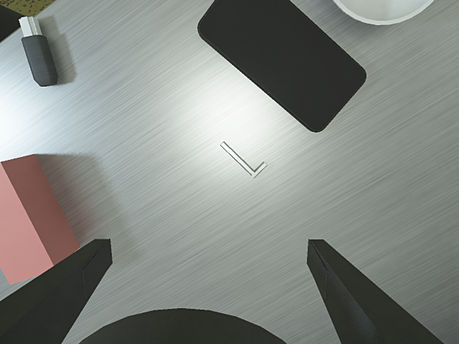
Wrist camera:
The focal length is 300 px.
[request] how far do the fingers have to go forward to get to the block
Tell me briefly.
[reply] Around 8.6 centimeters to go.
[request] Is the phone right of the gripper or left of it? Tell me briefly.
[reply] I'm going with right.
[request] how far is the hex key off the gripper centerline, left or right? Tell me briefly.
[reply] Maybe 2.3 centimeters right.
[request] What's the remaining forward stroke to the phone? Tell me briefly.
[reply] The phone: 12.3 centimeters.
